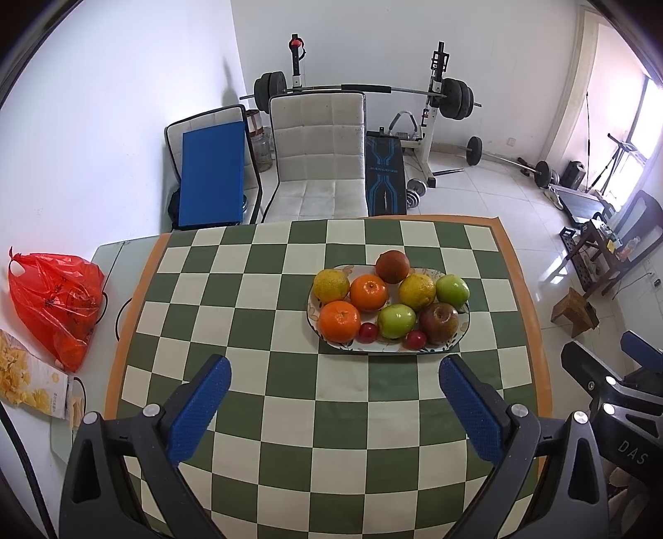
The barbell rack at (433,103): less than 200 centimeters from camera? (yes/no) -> Yes
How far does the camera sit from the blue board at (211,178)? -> Approximately 87.5 centimeters
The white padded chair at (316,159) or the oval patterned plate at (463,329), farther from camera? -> The white padded chair
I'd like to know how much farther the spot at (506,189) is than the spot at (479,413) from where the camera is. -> Approximately 167.4 centimeters
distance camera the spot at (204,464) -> Approximately 28.5 centimeters
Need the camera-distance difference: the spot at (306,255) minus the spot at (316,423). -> Approximately 16.1 centimeters
